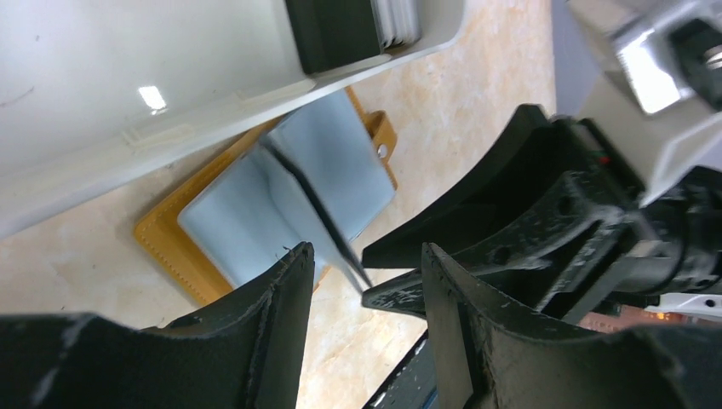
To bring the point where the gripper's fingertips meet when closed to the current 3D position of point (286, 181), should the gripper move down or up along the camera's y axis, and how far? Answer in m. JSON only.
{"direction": "up", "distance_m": 0.032}

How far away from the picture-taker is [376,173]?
257 millimetres

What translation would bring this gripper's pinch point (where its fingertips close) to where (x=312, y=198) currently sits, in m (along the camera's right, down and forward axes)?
(-0.032, -0.023, 0.065)

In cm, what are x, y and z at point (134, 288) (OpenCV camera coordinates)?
(-10.4, 3.8, 16.3)

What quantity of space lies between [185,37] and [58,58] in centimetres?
5.0

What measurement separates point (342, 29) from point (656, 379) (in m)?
0.196

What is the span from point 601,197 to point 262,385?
121 mm

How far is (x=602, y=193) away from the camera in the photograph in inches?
5.01

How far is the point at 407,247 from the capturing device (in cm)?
20.8

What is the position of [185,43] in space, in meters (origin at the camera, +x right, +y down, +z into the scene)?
(-0.084, -0.075, 0.169)

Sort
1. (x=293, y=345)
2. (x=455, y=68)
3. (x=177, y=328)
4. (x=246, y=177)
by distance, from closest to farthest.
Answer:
(x=177, y=328), (x=293, y=345), (x=246, y=177), (x=455, y=68)

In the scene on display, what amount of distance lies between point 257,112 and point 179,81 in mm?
76

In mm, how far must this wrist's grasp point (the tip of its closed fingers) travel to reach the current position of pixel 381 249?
62

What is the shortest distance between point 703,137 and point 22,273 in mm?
242

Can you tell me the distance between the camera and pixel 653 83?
116 millimetres

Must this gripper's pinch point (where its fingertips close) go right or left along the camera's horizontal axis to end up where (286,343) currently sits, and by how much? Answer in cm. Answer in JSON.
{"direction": "left", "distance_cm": 2.2}

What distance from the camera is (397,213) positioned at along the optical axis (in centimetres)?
30.3

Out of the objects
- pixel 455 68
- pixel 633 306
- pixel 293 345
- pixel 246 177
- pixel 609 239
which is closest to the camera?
pixel 293 345

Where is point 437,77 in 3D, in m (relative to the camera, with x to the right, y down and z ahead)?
(0.063, -0.115, 0.332)

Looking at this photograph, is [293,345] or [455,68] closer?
[293,345]

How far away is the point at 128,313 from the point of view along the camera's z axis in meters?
0.162

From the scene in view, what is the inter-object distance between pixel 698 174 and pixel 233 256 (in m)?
0.235

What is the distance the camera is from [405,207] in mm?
310

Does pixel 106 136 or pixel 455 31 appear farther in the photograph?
pixel 455 31

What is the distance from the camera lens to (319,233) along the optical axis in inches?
8.71

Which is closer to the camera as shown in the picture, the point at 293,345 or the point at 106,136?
the point at 293,345

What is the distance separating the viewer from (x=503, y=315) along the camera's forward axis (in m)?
0.077
